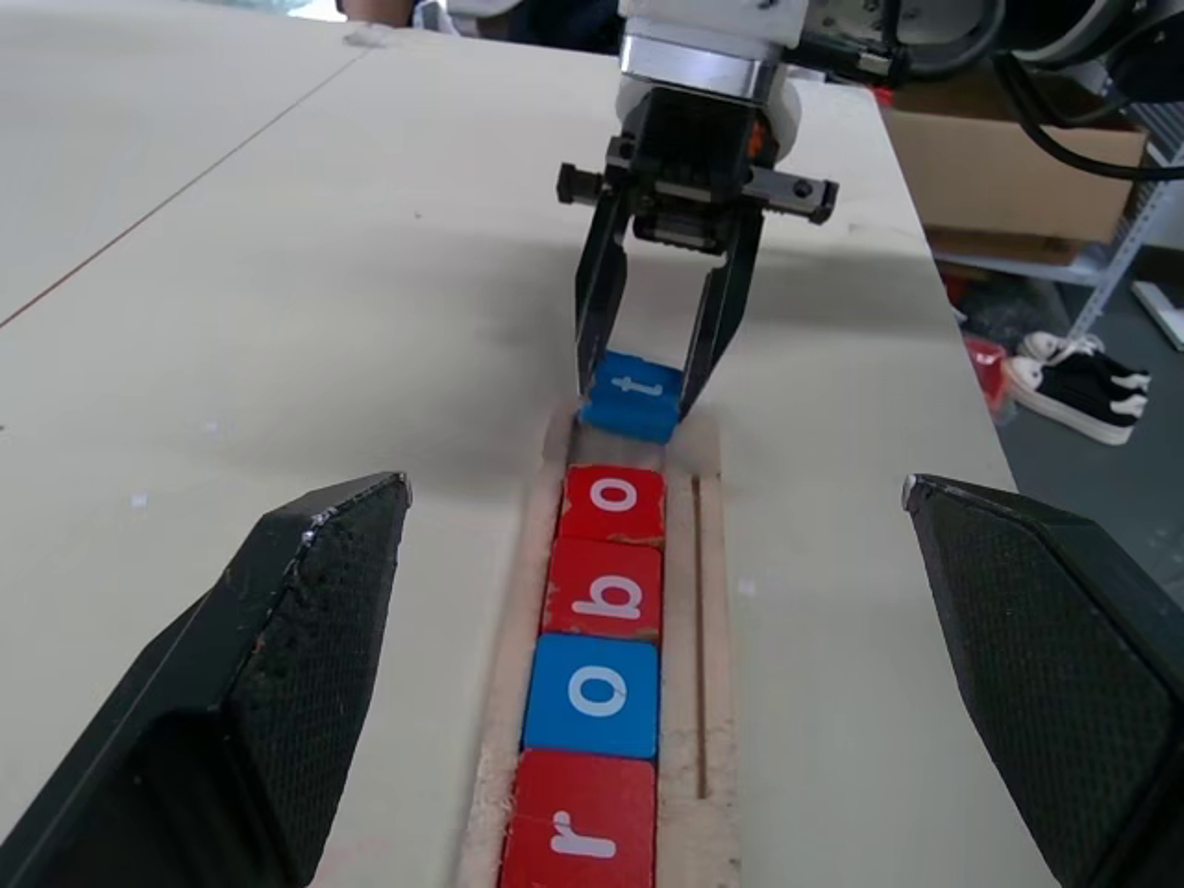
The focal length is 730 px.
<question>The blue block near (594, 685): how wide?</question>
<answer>about 3.0 centimeters</answer>
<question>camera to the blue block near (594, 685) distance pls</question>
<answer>about 17.7 centimeters</answer>
